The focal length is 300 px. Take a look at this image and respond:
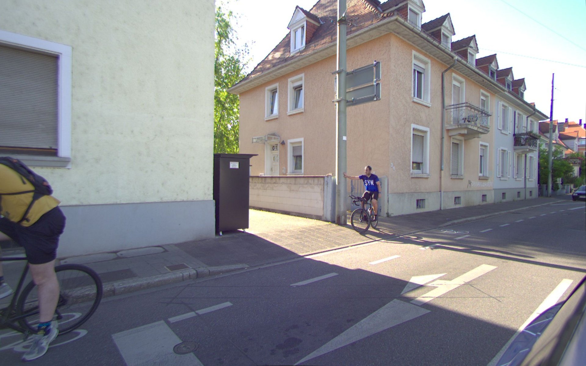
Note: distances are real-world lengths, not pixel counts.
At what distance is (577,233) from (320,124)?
33.4 ft

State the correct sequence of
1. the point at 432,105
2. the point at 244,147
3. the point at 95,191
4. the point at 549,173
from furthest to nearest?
the point at 549,173, the point at 244,147, the point at 432,105, the point at 95,191

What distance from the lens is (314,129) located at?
15.4 metres

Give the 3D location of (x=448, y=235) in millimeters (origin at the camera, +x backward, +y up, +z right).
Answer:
(-8460, -1509, 4455)

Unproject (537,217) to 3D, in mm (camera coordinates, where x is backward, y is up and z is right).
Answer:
(-12849, -1558, 10511)

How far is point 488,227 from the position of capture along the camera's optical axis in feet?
33.4

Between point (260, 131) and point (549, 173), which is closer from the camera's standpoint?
point (260, 131)

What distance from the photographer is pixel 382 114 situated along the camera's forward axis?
12.4 meters

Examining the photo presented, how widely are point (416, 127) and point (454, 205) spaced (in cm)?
529

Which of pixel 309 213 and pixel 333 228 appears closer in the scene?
pixel 333 228

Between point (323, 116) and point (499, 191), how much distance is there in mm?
14534

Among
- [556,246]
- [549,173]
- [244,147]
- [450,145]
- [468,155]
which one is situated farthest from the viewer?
[549,173]

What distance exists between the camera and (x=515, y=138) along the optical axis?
2328 centimetres

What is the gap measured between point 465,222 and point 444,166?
4.45 meters

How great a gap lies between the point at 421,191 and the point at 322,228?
710cm

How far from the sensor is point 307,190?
1079cm

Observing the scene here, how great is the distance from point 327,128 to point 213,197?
8774 mm

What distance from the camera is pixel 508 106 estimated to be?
880 inches

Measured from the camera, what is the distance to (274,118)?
17.9 metres

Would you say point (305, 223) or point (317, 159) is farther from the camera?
point (317, 159)

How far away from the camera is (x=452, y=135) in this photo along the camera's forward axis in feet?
51.8

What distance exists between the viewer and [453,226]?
33.9 ft

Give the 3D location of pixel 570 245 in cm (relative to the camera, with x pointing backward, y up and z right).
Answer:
(-716, -150, 666)
